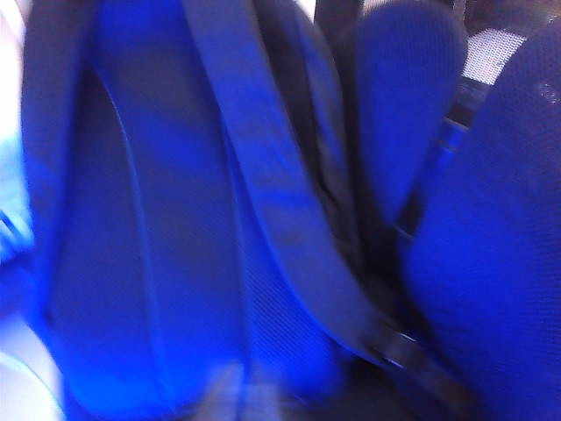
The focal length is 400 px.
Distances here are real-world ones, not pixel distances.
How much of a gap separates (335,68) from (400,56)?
0.181ft

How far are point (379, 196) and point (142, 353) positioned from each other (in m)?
0.293

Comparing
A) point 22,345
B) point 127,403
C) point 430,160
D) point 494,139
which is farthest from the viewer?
point 22,345

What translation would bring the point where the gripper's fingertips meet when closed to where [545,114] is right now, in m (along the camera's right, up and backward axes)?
(0.177, 0.099, -0.163)

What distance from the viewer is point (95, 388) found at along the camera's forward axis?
0.426 m

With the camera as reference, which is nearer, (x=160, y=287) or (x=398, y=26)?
(x=398, y=26)

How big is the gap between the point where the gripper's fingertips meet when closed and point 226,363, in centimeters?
34.3

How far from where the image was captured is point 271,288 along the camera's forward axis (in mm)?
399

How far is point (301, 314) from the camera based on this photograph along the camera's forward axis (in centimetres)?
39.9

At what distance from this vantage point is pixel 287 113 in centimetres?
33.7

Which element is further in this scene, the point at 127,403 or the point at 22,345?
the point at 22,345

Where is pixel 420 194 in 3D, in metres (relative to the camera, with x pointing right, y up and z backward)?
(0.129, 0.014, -0.381)

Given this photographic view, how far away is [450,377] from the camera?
397 mm

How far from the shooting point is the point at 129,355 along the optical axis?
41.6cm

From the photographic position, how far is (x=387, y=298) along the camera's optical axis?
0.461 meters

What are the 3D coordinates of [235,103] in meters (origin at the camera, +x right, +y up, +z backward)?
(-0.042, 0.090, -0.338)

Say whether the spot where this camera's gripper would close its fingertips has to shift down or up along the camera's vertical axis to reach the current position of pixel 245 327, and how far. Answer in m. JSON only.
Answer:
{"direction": "down", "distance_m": 0.084}

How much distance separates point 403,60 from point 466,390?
0.314 metres

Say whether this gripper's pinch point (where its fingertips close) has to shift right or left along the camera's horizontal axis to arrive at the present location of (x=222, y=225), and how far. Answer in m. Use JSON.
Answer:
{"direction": "left", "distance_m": 0.055}

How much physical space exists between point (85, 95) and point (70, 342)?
0.252 meters

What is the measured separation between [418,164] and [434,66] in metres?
0.084

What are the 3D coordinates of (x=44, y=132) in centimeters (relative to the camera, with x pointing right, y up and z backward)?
(-22.4, 7.2, -37.1)

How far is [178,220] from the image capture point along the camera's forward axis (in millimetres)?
409

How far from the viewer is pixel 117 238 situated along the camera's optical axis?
0.415 m

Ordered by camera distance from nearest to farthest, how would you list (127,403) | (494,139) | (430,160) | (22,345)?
(494,139)
(430,160)
(127,403)
(22,345)

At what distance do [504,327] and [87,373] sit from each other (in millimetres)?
405

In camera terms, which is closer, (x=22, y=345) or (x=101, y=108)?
(x=101, y=108)
